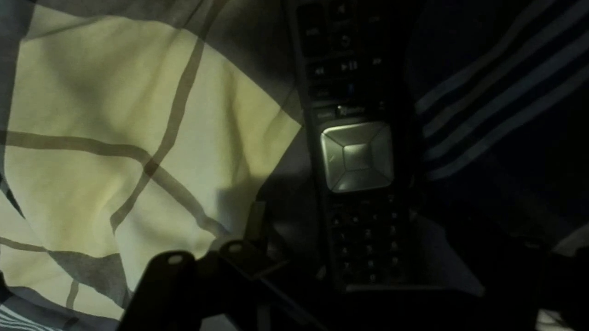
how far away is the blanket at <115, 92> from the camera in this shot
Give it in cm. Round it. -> 17cm
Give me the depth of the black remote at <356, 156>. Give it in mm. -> 162mm
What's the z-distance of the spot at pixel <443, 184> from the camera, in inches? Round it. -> 6in
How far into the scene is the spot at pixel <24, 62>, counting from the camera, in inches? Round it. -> 6in
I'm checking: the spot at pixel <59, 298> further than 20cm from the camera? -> yep
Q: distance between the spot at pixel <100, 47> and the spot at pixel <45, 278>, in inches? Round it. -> 13in
